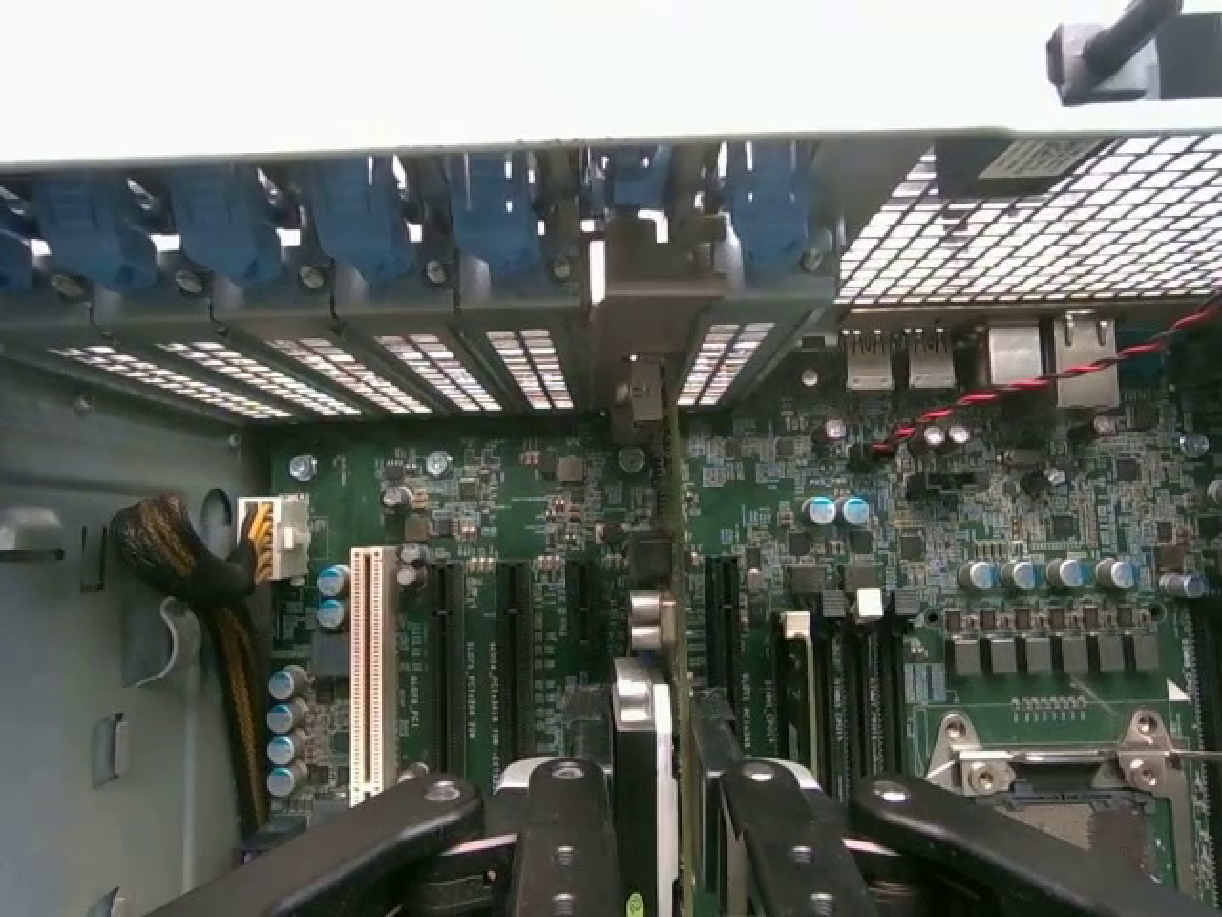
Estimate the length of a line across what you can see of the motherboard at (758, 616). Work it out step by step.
Physical size ~ 27.7 cm
Edges: (273, 599), (1193, 633)
Size in pixels = sqrt((1193 - 273)**2 + (633 - 599)**2) = 921 px
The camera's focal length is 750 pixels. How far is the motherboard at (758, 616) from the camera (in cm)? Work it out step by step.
Distance from the camera = focal length * physical size / size in pixels = 750 * 27.7 / 921 = 22.6 cm
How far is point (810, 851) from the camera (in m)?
0.084
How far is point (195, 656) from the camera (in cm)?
19.3
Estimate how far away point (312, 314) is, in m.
0.124
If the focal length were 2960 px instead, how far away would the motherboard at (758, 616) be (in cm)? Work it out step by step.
Distance from the camera = focal length * physical size / size in pixels = 2960 * 27.7 / 921 = 89.0 cm
